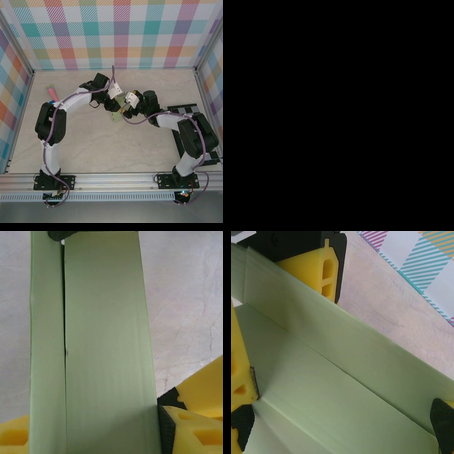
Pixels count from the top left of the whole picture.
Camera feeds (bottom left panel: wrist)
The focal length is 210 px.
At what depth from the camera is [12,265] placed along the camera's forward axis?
208 millimetres

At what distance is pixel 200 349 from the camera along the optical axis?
0.22 meters

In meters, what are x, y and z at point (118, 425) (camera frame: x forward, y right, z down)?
(0.084, 0.003, 0.034)

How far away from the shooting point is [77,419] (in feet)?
0.27

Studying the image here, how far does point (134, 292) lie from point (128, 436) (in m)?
0.06

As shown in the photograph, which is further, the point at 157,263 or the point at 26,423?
the point at 157,263

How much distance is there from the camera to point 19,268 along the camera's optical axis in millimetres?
208

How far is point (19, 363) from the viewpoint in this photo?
0.610ft

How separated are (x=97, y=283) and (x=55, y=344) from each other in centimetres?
3.7

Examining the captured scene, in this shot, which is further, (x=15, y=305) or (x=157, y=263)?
(x=157, y=263)

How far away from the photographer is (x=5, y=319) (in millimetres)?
193

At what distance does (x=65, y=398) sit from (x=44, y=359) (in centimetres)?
2.3

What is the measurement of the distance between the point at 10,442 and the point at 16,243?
0.21 m

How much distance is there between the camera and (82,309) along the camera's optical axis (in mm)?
93

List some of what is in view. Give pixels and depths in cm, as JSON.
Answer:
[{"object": "paper box", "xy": [104, 344], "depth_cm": 9.0}]

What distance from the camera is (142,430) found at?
8.5cm

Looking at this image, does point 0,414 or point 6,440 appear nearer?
point 6,440

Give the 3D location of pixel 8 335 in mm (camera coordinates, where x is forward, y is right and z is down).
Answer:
(190, -96, -6)
